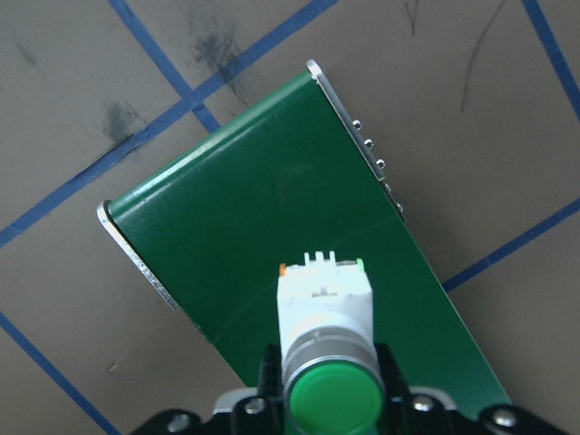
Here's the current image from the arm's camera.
depth to the button at (326, 304):
15.0 centimetres
pixel (480, 88) observed depth:
31.5 centimetres
pixel (556, 358) vs pixel (339, 34) nearer camera:
Pixel (339, 34)
depth to pixel (471, 292):
35.8 centimetres
pixel (484, 195) camera range:
33.6 centimetres
pixel (198, 298) camera distance:
27.2 centimetres
depth at pixel (136, 124):
31.2 centimetres
estimated 3D distance, the button at (326, 304) to pixel (471, 292):
25.3 centimetres
